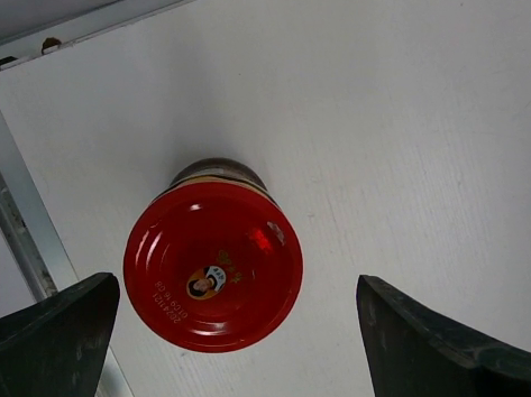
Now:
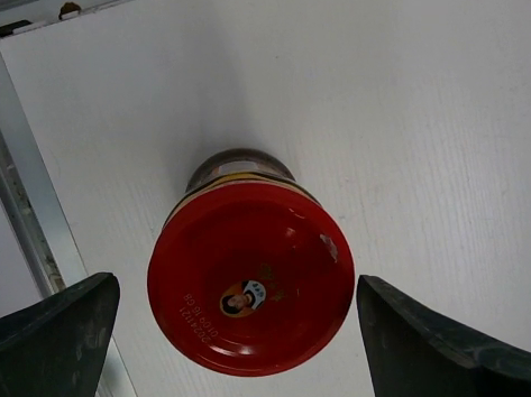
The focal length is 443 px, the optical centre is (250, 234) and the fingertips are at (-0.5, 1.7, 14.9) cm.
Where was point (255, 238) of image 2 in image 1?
[213, 229]
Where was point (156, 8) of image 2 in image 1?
[129, 37]
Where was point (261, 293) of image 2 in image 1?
[221, 276]
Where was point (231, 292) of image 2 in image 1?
[196, 277]
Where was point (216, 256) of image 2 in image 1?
[180, 246]
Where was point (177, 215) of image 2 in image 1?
[145, 214]
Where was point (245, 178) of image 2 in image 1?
[203, 179]
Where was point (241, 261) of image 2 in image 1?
[202, 250]
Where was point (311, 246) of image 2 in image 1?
[262, 233]
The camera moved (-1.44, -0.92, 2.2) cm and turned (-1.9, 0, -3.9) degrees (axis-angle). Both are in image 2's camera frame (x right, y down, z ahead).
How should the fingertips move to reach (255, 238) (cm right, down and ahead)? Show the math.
Same point in image 1: (213, 229)
Lens distortion: small
With the camera's turn undone = (213, 229) rotated by (1.9, 0, 3.9) degrees = (214, 212)
Disparity in x = 214 - 255 = -41 px
Pixels from centre = 214 - 250 = -36 px
Depth = (focal length × move right - pixels from centre × move ahead) / disparity = (443 × (-1.44) - (-36) × 2.2) / (-41) = (-637.92 - (-79.2)) / (-41) = -558.72 / (-41) = 13.6 cm
Right of the camera = (x - centre x) × depth / focal length = (255 - 250) × 13.6 / 443 = 0.2 cm
Down from the camera = (y - centre y) × depth / focal length = (238 - 234) × 13.6 / 443 = 0.1 cm
From the fingertips = (right, down, depth) - fingertips = (0.2, 0.1, 13.6) - (-0.5, 1.7, 14.9) = (0.7, -1.6, -1.3) cm
Between the fingers? no
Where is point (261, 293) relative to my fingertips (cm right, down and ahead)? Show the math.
Same point in image 1: (221, 276)
Lens distortion: small
With the camera's turn undone = (221, 276) rotated by (1.9, 0, 3.9) degrees = (219, 259)
Disparity in x = 219 - 261 = -42 px
Pixels from centre = 219 - 250 = -31 px
Depth = (focal length × move right - pixels from centre × move ahead) / disparity = (443 × (-1.44) - (-31) × 2.2) / (-42) = (-637.92 - (-68.2)) / (-42) = -569.72 / (-42) = 13.6 cm
Right of the camera = (x - centre x) × depth / focal length = (261 - 250) × 13.6 / 443 = 0.3 cm
Down from the camera = (y - centre y) × depth / focal length = (293 - 234) × 13.6 / 443 = 1.8 cm
From the fingertips = (right, down, depth) - fingertips = (0.3, 1.8, 13.6) - (-0.5, 1.7, 14.9) = (0.8, 0.1, -1.3) cm
Between the fingers? yes
